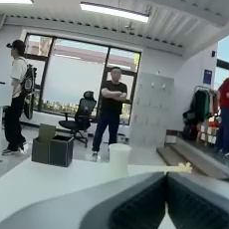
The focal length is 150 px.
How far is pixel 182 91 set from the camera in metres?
3.824

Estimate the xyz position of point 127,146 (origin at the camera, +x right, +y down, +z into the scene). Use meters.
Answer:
(0.035, 0.089, 0.414)

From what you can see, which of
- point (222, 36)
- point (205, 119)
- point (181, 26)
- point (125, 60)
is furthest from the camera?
point (125, 60)

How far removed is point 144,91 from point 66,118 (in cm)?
189.1

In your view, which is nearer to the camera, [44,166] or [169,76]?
[44,166]

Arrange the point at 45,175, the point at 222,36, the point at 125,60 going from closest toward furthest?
the point at 45,175
the point at 222,36
the point at 125,60

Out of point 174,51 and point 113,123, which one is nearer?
point 113,123

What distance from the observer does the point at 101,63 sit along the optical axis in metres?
4.197

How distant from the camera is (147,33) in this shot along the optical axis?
3446 mm

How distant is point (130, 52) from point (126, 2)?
1814 mm

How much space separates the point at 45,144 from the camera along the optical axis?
0.668m

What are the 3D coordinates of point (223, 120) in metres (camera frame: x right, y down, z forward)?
(1.944, 0.164, 2.244)

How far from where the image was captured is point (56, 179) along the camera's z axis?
0.561 m

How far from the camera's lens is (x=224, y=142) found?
2.266m

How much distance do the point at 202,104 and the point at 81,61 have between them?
3552 mm

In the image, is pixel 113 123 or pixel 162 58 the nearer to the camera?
pixel 113 123

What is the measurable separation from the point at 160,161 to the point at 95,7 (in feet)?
9.612

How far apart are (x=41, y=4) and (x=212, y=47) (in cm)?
484.8

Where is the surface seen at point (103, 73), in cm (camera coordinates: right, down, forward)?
(-34.8, -114.6, 421.3)

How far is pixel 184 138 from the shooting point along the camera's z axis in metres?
3.451

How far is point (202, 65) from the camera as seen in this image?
12.263 feet

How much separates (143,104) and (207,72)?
7.466 feet

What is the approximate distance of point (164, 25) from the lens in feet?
9.312
